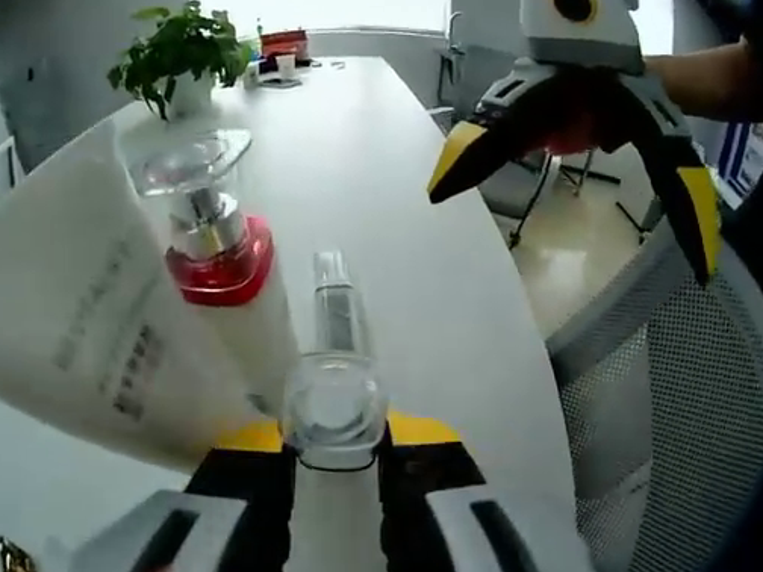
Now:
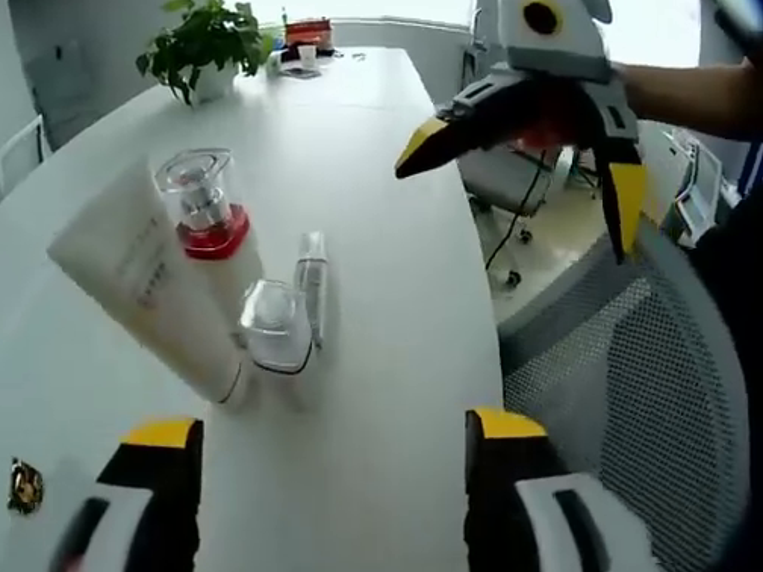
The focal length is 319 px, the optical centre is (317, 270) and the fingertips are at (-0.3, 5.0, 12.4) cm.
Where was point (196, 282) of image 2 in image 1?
[203, 343]
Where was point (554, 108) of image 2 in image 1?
[591, 105]
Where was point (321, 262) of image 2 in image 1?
[346, 289]
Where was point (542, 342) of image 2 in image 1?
[592, 358]
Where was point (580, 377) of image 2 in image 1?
[633, 391]
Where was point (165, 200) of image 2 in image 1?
[145, 207]
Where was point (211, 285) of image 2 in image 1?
[222, 340]
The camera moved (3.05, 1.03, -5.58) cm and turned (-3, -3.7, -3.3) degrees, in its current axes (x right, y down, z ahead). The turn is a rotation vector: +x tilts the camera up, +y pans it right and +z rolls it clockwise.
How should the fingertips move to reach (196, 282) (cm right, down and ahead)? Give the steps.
In image 1: (203, 343)
Lens distortion: small
Without the rotation = (203, 343) rotated by (3, 3.7, 3.3) degrees = (223, 318)
Shift in y = 318 - 282 = 36 px
Pixels from centre = 318 - 270 = 48 px
Depth = (focal length * move down - pixels from centre * move ahead) / shift = (319 * 1.03 - 48 * (-5.58)) / 36 = (328.57 - (-267.84)) / 36 = 596.41 / 36 = 16.6 cm
Right of the camera: about -6.6 cm
Down from the camera: about 0.6 cm
Offset = (right, down, depth) - fingertips = (-6.6, 0.6, 16.6) - (-0.3, 5.0, 12.4) = (-6.3, -4.4, 4.2) cm
Would the fingertips close on that exact spot? no
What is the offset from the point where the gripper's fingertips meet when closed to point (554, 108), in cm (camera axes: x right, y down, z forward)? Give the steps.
In image 1: (591, 105)
Lens distortion: too large to triangulate
Estimated depth: about 15.8 cm
Right of the camera: about 17.0 cm
Down from the camera: about -11.6 cm
Offset = (right, down, depth) - fingertips = (17.0, -11.6, 15.8) - (-0.3, 5.0, 12.4) = (17.3, -16.6, 3.4) cm
Would the fingertips close on that exact spot? no
